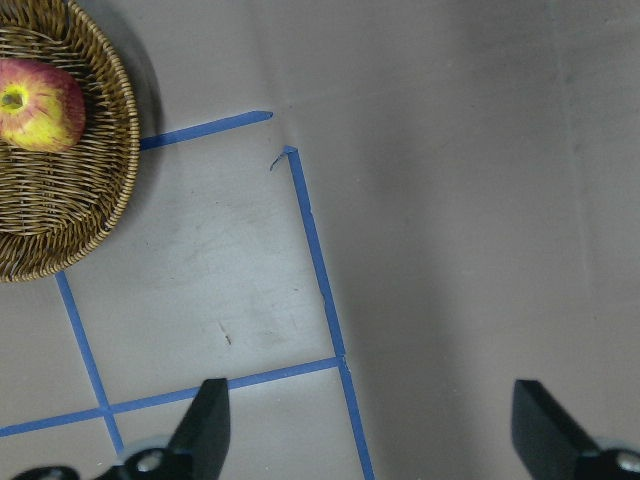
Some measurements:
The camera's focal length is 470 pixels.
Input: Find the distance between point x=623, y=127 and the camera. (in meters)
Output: 0.398 m
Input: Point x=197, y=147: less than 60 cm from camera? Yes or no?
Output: Yes
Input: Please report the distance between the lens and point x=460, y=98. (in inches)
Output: 15.5 in
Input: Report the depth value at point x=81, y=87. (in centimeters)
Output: 38.8 cm
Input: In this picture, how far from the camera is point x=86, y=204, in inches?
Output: 16.0 in
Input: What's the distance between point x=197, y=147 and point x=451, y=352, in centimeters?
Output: 29.6 cm
